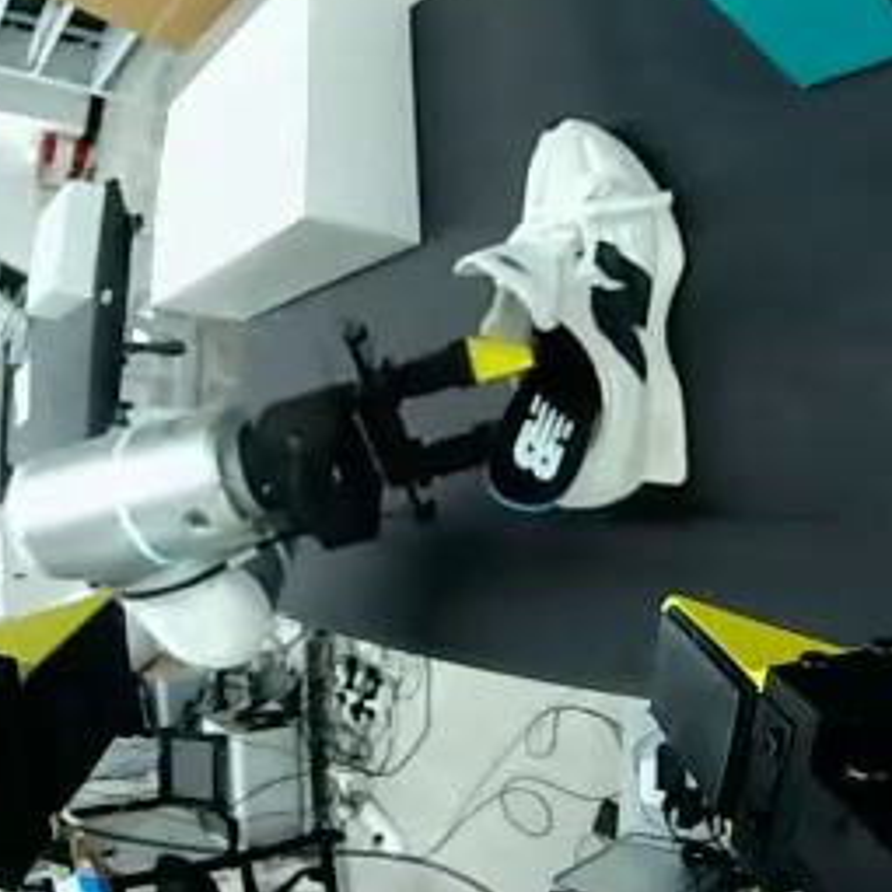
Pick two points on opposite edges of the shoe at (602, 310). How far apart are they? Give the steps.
Physical size ≈ 13.5 cm
Edges: (483, 328), (670, 300)
Size in pixels = sqrt((670 - 483)^2 + (328 - 300)^2) = 189 px
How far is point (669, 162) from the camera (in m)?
0.518
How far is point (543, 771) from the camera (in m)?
1.410
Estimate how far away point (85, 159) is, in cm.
493.1
